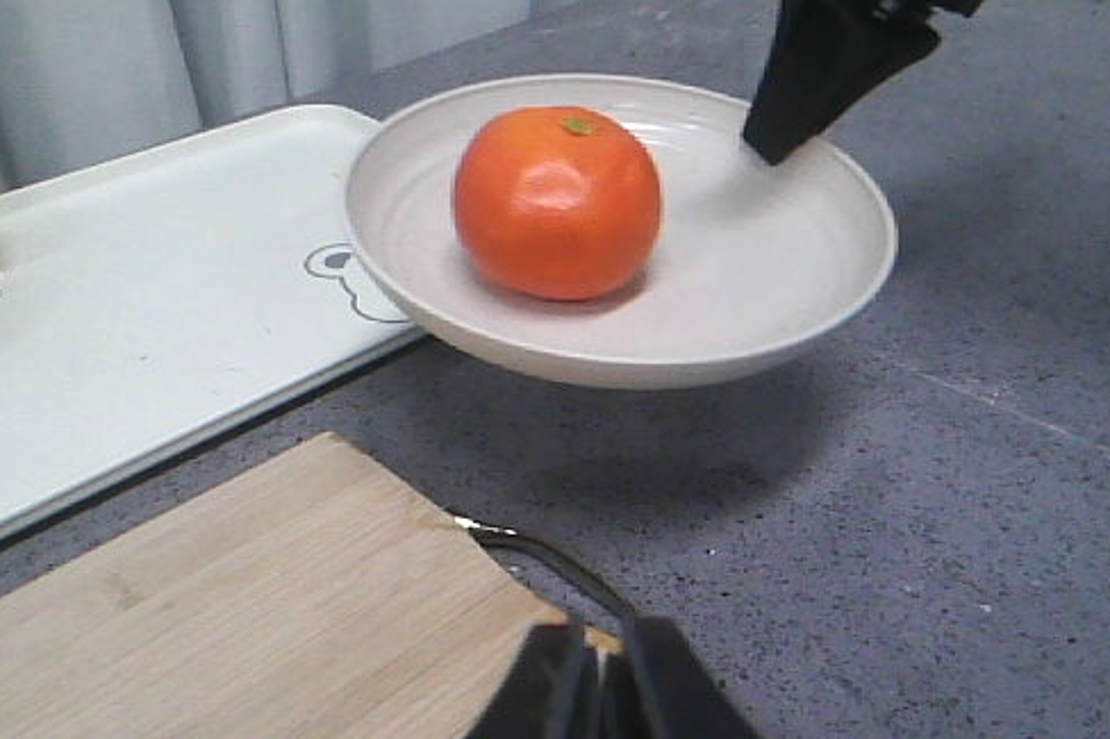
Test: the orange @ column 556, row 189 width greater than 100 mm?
no
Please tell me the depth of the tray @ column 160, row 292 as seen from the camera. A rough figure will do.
541 mm
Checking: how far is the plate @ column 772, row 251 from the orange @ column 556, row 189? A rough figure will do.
106 mm
